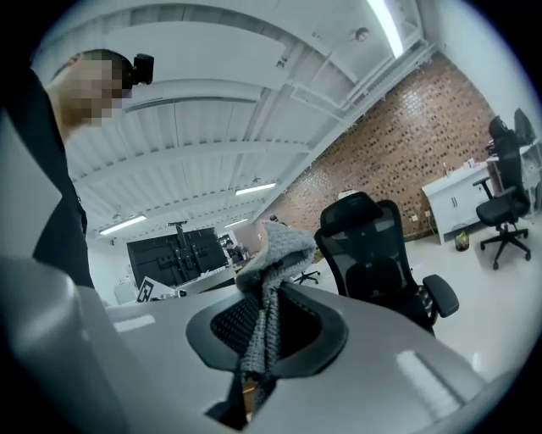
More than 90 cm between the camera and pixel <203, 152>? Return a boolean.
True
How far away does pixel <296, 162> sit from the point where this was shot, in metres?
3.417 m.
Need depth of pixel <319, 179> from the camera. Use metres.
3.029 m.
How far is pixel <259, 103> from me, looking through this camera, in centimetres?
147.8 cm.
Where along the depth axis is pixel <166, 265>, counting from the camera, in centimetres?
114.6 cm.
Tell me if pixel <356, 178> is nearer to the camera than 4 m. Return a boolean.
True
